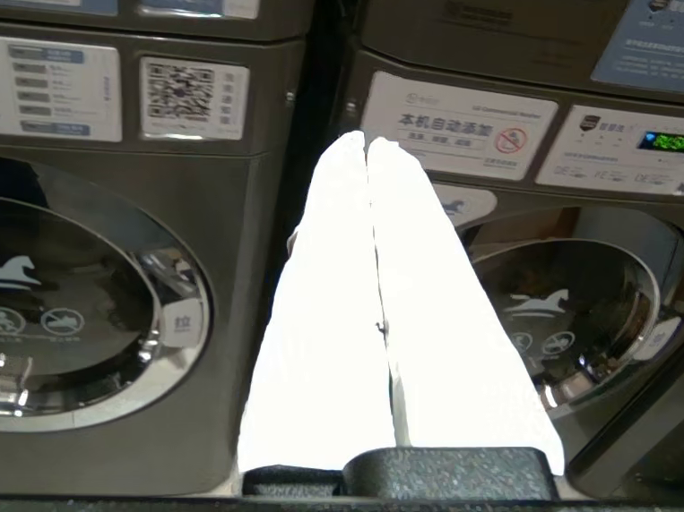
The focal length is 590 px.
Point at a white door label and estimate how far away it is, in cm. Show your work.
Location: (472, 132)
Edges: (364, 113), (539, 144)
Apparent span = √((539 - 364)² + (144 - 113)²) = 178 px
Actual span ≈ 19.3 cm
Distance = focal length · actual span / apparent span = 590 · 19.3 / 178 = 64.0 cm
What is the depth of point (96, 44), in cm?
52.3
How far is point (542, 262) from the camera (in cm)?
78.9
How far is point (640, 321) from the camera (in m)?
0.89
